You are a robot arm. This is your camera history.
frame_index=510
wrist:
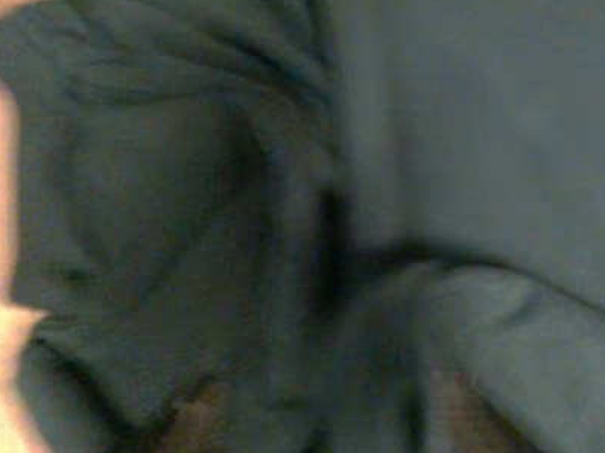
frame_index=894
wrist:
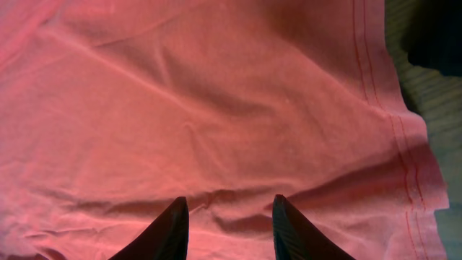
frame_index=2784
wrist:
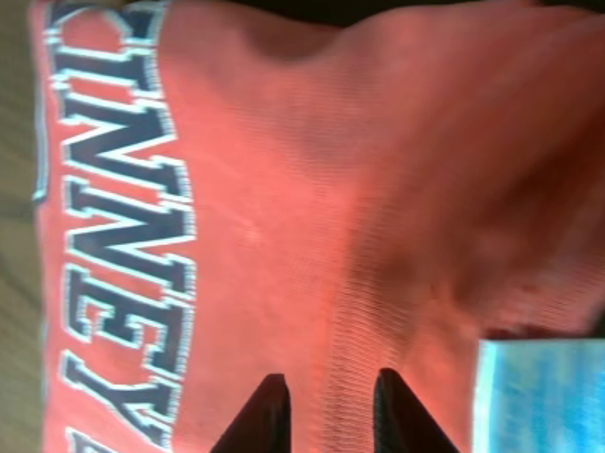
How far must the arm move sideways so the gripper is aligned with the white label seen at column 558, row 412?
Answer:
Right by 53 millimeters
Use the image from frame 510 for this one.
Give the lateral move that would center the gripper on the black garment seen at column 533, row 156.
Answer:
Right by 95 millimeters
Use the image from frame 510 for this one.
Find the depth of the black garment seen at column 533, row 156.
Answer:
232 millimeters
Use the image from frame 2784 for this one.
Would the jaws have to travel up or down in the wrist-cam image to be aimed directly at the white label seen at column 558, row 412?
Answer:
Down
